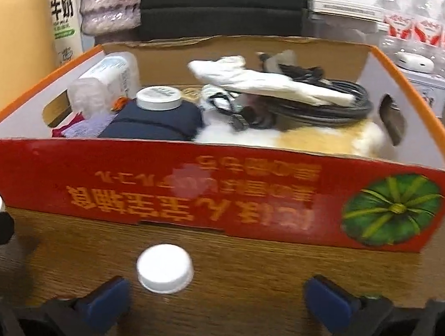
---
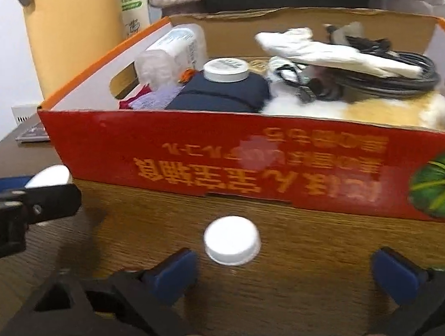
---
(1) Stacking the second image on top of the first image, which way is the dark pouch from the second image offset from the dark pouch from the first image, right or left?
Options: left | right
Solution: right
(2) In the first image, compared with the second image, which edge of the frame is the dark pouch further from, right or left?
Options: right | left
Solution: right
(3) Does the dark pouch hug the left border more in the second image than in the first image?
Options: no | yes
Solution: no
